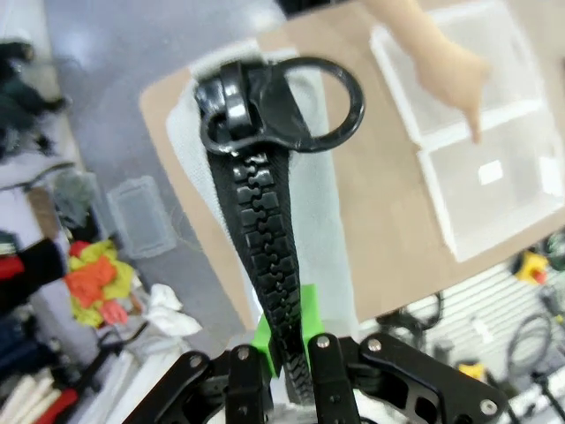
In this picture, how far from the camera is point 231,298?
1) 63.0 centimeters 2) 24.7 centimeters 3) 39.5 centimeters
1

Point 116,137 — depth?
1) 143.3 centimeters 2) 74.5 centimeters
1

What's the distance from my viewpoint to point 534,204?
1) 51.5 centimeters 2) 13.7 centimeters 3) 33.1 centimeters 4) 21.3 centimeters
1

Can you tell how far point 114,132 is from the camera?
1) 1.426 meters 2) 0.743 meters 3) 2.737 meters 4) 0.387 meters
1

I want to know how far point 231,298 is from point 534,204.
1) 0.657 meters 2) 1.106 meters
1

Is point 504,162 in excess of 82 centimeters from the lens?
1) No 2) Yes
1

